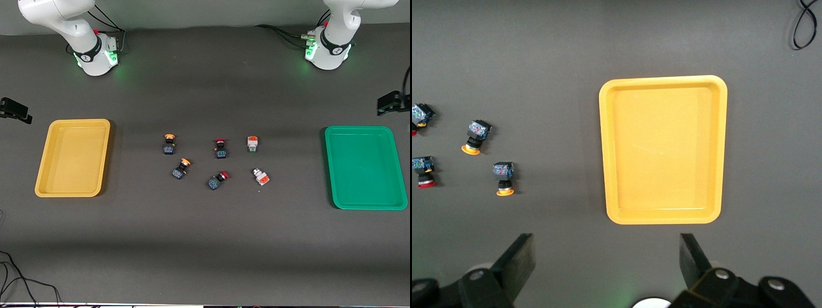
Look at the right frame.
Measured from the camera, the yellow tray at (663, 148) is 56.9cm away.
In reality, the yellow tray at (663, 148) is 26.5cm wide.
